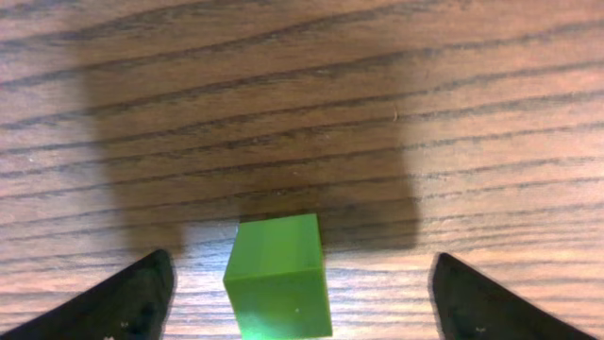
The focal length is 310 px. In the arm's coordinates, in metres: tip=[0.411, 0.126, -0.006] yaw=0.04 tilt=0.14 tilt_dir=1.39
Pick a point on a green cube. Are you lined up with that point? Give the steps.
Green cube: pixel (276, 286)
Where the gripper would land: (301, 268)
Error right in the image ≈ -0.008 m
Error up in the image ≈ 0.006 m (measured parallel to the ground, though from here the point appears below the landing spot)
Image right, in the arm's axes = (cos(yaw), sin(yaw)) = (cos(0.04), sin(0.04)) = (0.999, 0.040)
Image up, in the arm's axes = (-sin(yaw), cos(yaw)) = (-0.040, 0.999)
Move = error right * image right + error up * image up = -0.008 * (0.999, 0.040) + 0.006 * (-0.040, 0.999) = (-0.008, 0.006) m
New position = tip + move = (0.411, 0.126) + (-0.008, 0.006) = (0.403, 0.132) m
Length of the move = sqrt((-0.008)^2 + 0.006^2) = 0.010 m
Lined up (within 0.02 m)? 0.010 < 0.02, so yes
